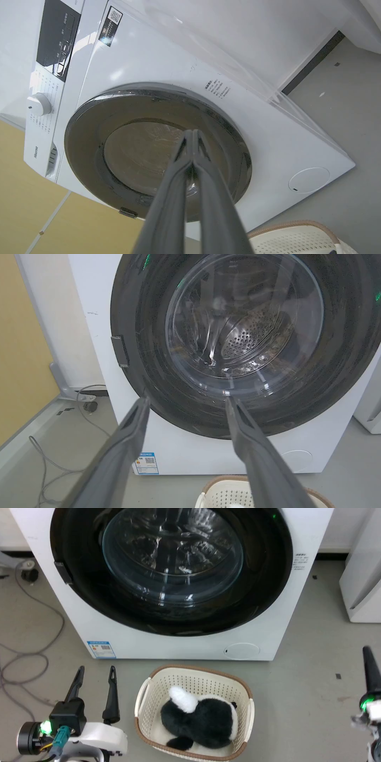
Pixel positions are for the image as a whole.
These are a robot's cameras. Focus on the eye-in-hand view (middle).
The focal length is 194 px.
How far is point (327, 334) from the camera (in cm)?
36.2
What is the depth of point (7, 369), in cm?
74.9
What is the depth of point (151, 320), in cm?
36.2
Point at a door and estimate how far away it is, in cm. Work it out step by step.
Pixel: (347, 352)
Edges: (119, 346), (378, 346)
Span in pixels = 378 - 119 = 259 px
True span ≈ 47.6 cm
Depth = focal length · true span / span in pixels = 194 · 47.6 / 259 = 35.7 cm
